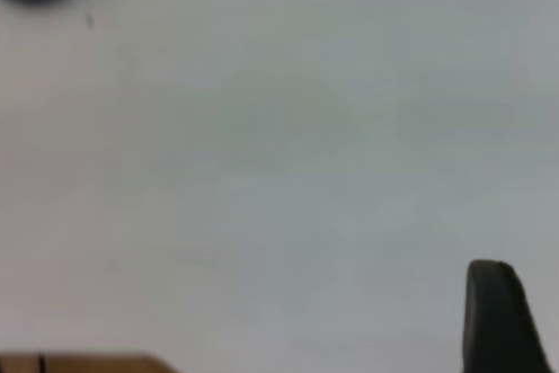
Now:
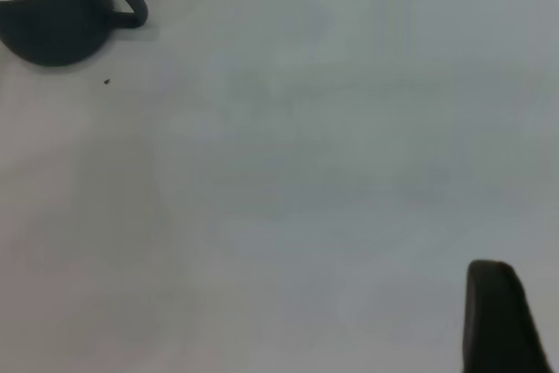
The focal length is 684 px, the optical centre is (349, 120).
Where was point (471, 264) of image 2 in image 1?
on the gripper
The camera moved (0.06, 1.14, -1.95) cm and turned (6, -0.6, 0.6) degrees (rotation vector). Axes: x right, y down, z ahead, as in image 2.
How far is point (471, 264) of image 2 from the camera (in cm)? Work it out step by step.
Same point in image 1: it moves with the camera, so can't triangulate
Estimated depth ≈ 42.4 cm
